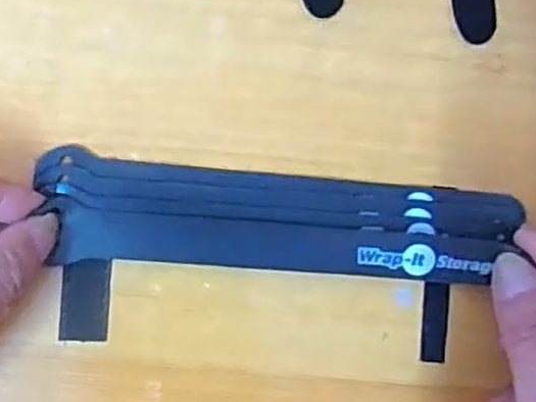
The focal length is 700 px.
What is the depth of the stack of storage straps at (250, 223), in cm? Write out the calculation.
Edge pixels: (48, 205), (520, 226)
Real size ≈ 19.4 cm
Size in the image = sqrt((520 - 48)^2 + (226 - 205)^2) = 472 px
Depth = focal length * real size / size in the image = 700 * 19.4 / 472 = 28.8 cm
